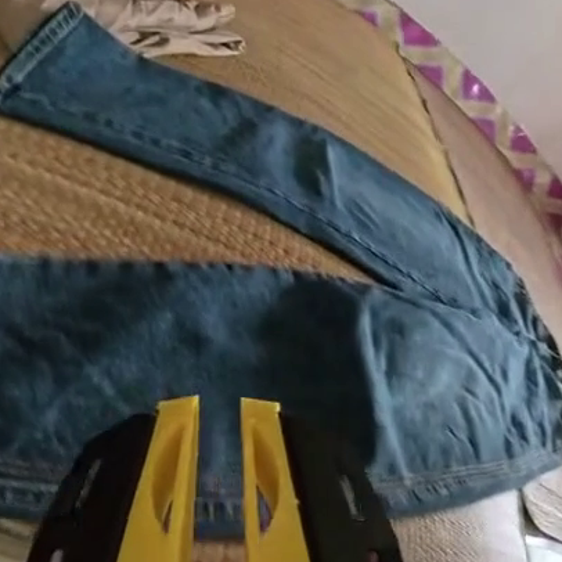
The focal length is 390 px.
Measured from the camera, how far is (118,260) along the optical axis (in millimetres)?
340

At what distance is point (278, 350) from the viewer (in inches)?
14.96

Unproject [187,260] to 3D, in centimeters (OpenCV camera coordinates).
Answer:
(-9.1, -2.2, 38.6)

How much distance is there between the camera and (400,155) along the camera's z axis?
95.7 centimetres

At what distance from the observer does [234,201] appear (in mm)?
480

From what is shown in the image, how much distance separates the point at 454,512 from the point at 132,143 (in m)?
0.601

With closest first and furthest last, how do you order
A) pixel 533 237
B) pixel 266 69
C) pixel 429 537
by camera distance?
pixel 429 537
pixel 266 69
pixel 533 237

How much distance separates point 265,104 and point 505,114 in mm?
2455

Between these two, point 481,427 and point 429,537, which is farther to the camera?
point 481,427

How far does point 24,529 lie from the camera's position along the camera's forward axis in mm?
181

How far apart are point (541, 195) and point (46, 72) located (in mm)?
3262

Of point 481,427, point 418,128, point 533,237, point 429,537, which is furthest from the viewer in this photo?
point 533,237

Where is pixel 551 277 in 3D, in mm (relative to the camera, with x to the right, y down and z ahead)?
(1319, -103, 1724)

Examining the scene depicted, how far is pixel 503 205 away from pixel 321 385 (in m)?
1.610

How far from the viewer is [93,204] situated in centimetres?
36.5

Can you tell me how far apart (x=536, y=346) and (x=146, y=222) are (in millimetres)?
941

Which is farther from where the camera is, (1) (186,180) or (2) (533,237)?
(2) (533,237)

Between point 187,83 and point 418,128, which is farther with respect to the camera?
point 418,128

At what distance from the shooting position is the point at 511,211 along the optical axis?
169.8 cm

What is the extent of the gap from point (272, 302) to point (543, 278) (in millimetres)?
1603

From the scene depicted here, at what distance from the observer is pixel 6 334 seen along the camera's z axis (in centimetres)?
24.0

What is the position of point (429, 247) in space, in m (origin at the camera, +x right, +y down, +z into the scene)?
(0.278, -0.073, 0.730)

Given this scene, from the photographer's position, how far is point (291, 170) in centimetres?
57.4
